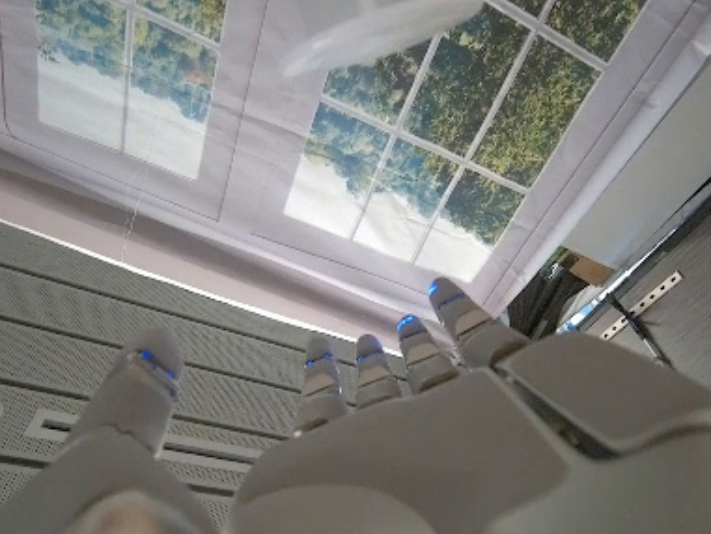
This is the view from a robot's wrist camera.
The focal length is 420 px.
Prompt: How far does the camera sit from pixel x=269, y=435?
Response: 1360 mm

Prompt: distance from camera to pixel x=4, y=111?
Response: 644 mm

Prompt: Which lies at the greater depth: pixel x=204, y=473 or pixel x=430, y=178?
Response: Pixel x=204, y=473

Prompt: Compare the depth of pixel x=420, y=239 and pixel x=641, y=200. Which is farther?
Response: Pixel x=641, y=200

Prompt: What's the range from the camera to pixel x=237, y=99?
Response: 638 mm

